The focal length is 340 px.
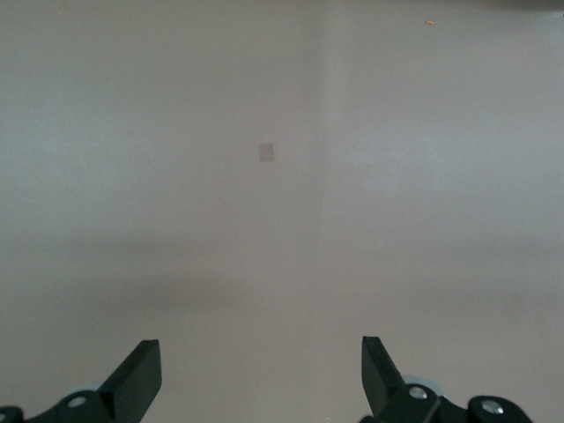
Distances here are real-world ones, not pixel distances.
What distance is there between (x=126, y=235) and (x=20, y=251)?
0.176 metres

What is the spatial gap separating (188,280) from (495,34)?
2.161 feet

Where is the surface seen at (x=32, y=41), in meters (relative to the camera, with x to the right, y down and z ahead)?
(-0.399, -0.274, 0.535)

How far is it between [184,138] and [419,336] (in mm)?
524

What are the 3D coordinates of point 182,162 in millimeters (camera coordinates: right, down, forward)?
(-167, -86, 558)

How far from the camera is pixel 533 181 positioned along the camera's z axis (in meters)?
0.584

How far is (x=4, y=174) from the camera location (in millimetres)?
549

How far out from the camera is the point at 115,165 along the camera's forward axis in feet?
1.818

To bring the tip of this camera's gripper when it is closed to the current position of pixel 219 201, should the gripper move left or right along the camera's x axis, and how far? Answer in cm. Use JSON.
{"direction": "left", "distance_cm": 9.7}

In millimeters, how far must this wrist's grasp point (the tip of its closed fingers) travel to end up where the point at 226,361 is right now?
470

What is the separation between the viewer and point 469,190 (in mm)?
581

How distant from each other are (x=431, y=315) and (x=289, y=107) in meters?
0.433

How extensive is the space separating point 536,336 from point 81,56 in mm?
906

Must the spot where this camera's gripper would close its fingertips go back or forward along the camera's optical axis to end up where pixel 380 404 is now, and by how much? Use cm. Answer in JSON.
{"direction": "back", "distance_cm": 3.8}

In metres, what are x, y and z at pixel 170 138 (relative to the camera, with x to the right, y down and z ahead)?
(-0.186, -0.125, 0.555)

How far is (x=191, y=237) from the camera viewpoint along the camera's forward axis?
567mm

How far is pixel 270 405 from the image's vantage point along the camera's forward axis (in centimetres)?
59.4

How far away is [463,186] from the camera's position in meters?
0.580

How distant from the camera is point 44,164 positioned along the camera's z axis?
1.803 feet

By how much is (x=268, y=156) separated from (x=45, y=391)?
0.549m

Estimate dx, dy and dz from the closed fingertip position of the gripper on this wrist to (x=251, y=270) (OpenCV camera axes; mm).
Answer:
(-45, 30, 411)

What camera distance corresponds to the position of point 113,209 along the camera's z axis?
1.834 feet
